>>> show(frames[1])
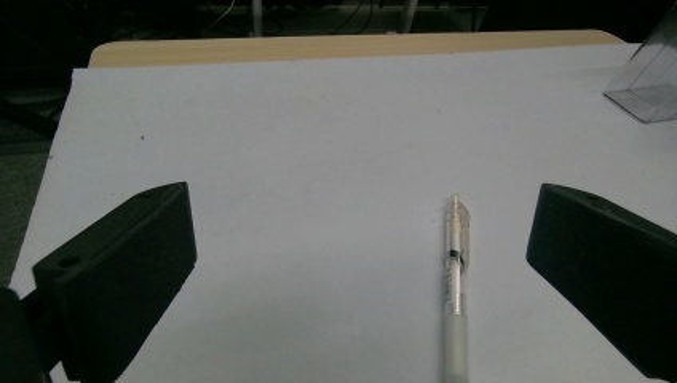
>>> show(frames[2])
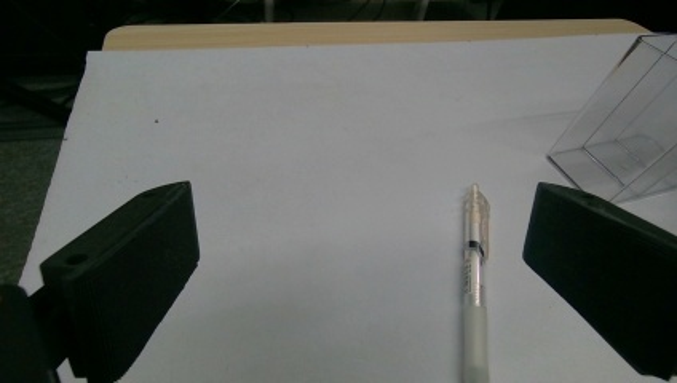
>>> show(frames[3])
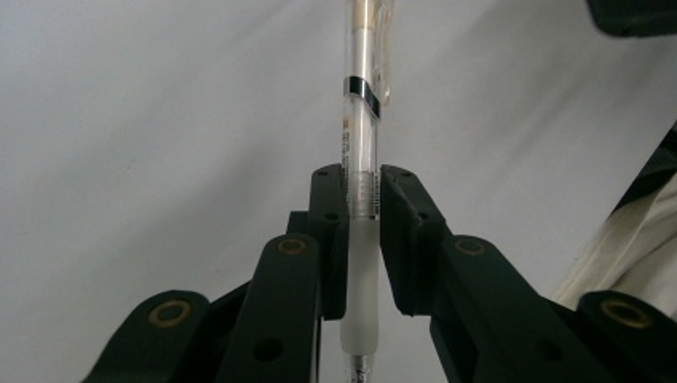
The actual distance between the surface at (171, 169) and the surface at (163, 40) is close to 5.3 cm.
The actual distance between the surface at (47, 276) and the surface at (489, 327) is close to 14.8 cm.
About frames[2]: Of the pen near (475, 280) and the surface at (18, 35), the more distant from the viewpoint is the surface at (18, 35).
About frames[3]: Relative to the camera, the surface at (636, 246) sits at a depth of 20.9 cm.
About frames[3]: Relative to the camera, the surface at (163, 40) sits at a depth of 13.9 cm.
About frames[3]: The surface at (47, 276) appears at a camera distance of 12.5 cm.
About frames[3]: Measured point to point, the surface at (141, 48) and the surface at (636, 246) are 28.4 cm apart.
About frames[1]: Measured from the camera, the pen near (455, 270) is 21.7 cm away.
